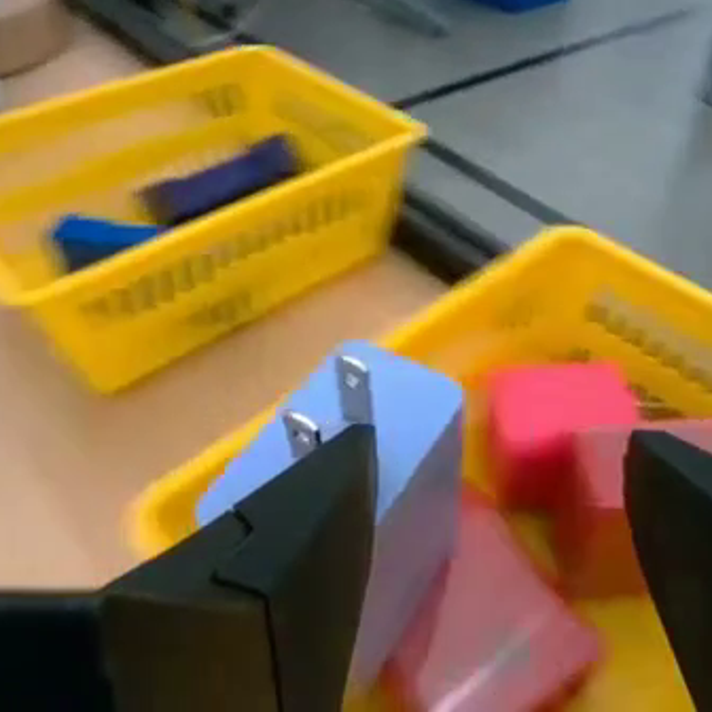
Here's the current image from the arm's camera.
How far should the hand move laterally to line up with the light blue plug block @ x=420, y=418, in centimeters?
1.3 cm left
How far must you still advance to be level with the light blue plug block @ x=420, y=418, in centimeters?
approx. 1.8 cm
